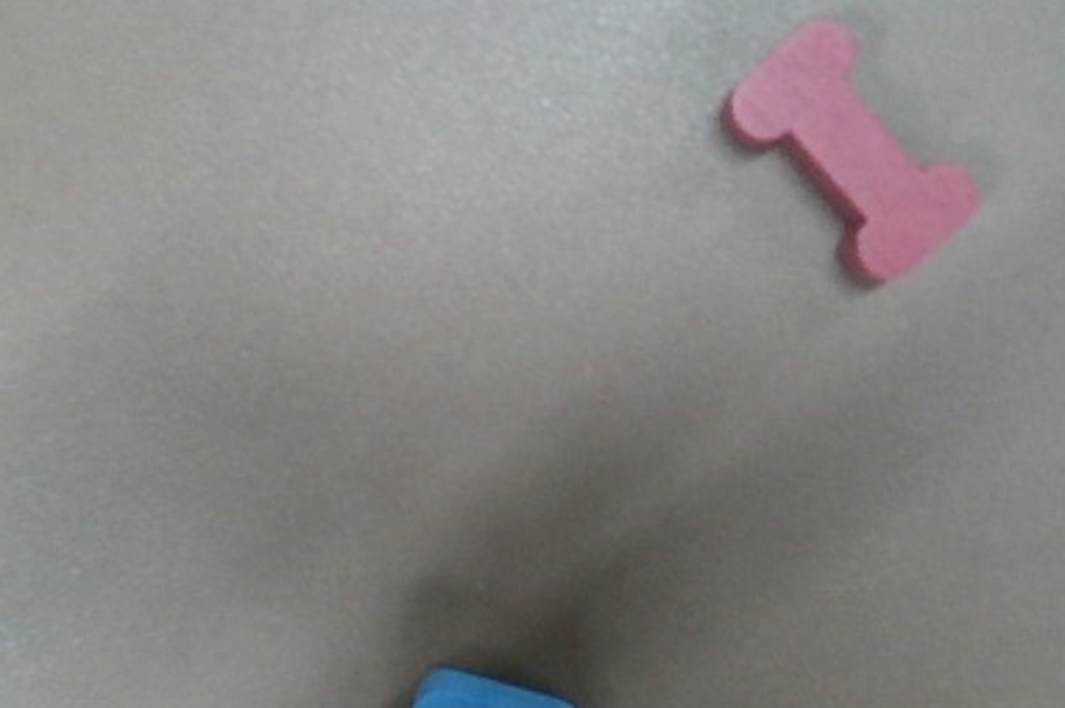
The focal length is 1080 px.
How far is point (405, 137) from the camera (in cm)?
13.9
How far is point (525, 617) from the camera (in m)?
0.151
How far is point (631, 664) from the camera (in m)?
0.152
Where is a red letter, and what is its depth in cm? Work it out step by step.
Position in the image: (857, 185)
Opposite edges: (768, 59), (936, 252)
Apparent span = √((936 - 768)² + (252 - 59)²) = 256 px
Actual span ≈ 3.2 cm
Distance from the camera = focal length × actual span / apparent span = 1080 × 3.2 / 256 = 13.5 cm
